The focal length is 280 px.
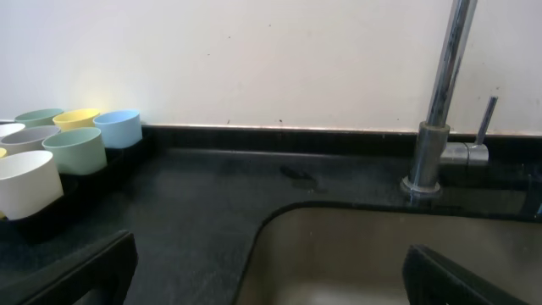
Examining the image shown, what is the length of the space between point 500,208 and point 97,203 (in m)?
0.540

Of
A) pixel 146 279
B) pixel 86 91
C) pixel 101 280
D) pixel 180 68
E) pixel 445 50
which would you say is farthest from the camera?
pixel 86 91

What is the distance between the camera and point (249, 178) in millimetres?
441

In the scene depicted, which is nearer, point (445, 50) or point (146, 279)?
point (146, 279)

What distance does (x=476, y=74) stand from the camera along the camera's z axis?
44.1 cm

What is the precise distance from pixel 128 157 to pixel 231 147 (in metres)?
0.178

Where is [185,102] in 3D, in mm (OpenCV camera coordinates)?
(-162, -103, 535)

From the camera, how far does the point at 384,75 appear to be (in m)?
0.455

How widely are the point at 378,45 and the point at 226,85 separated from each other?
0.871 ft

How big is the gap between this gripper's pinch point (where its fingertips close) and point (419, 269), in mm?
48

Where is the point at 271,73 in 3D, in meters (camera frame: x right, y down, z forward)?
(0.003, -0.144, 0.486)

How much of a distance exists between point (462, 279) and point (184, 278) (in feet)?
0.868

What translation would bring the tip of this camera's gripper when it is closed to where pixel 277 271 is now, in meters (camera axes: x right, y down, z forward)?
(0.008, 0.102, 0.229)

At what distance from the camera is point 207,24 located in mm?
471

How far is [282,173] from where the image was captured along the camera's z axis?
45.0 centimetres

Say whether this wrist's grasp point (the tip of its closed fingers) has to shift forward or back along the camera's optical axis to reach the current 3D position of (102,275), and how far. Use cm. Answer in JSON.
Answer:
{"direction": "back", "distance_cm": 2.0}

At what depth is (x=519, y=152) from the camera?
0.451m

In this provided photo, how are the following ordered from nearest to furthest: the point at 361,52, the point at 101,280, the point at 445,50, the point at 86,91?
the point at 101,280
the point at 445,50
the point at 361,52
the point at 86,91

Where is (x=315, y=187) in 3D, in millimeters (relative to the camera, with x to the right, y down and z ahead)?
(67, 47, 408)

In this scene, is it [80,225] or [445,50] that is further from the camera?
[80,225]

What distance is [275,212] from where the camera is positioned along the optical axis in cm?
36.3

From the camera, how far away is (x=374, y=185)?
1.329ft

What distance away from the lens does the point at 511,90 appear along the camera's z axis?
1.449ft

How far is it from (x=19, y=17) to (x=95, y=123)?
0.939 feet

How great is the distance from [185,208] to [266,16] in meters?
0.327

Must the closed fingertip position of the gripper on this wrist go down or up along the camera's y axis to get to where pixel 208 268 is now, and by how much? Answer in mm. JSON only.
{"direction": "down", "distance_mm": 83}

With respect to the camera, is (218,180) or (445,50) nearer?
(445,50)
